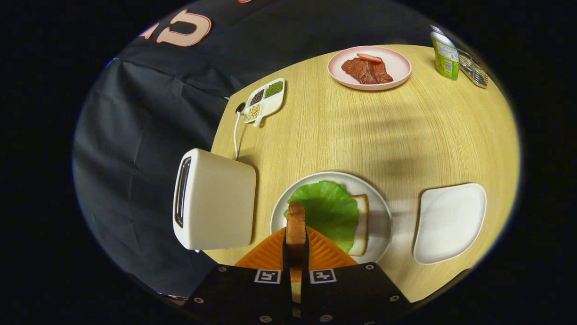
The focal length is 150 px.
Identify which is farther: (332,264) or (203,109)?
(203,109)

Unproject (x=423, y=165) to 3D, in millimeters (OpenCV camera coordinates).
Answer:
(203, 3, 168)

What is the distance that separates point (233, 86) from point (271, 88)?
58.3 centimetres

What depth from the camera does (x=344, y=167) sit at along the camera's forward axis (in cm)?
24.9

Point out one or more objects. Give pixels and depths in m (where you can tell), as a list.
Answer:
- cream toaster (216,200): 0.249 m
- green leaf (327,210): 0.213 m
- white tray (450,221)
- round white plate (379,205): 0.179 m
- pink plate (400,68): 0.211 m
- wooden table (358,127): 0.253 m

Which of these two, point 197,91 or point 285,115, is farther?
point 197,91

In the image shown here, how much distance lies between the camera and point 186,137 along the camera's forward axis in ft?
2.697

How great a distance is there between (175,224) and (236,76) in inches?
35.86

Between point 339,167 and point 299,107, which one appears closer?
point 339,167

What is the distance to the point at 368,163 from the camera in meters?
0.226

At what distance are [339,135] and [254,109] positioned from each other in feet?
0.950

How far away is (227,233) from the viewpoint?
0.252 meters

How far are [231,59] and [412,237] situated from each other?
3.153 feet

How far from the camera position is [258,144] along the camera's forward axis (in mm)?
398

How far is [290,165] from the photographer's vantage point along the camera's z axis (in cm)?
31.6

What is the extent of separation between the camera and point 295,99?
375 mm

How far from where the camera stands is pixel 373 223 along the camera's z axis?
7.13 inches

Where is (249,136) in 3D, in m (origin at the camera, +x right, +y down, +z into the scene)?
(-0.113, -0.087, 0.436)
